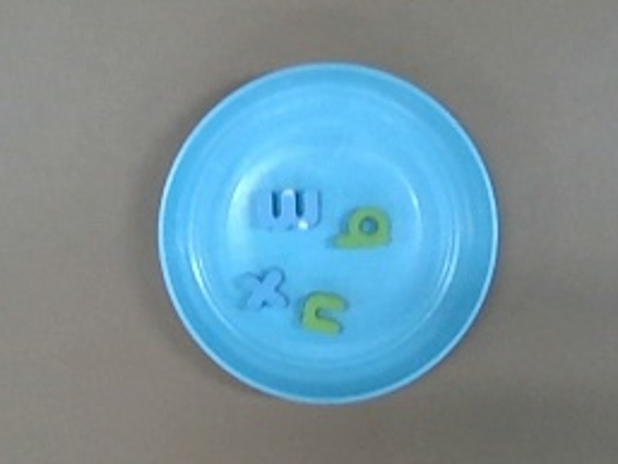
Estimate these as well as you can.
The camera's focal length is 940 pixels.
Query: Would you say the blue m-like letter at (292, 217) sits under 100cm away from the camera?
Result: yes
Query: Distance of the blue x-like letter at (256, 294) from the lens? Reply in plain English.
Result: The camera's distance to the blue x-like letter at (256, 294) comes out to 56.3cm.
Query: How far does the blue m-like letter at (292, 217) sit from the point at (92, 344)? Reply in plain English.
Result: The 3D distance between the point at (92, 344) and the blue m-like letter at (292, 217) comes to 14.5cm.
